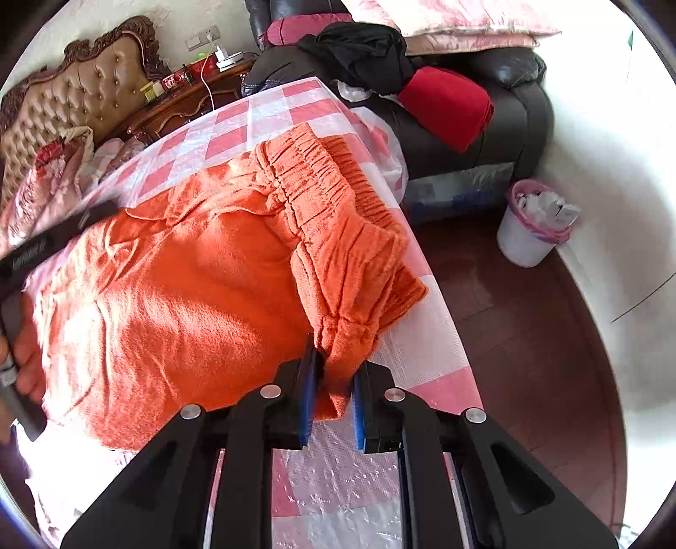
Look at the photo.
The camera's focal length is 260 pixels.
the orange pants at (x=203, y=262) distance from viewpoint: 15.7 centimeters
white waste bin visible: yes
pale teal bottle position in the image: not found
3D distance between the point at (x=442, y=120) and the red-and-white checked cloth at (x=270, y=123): 39.1 centimeters
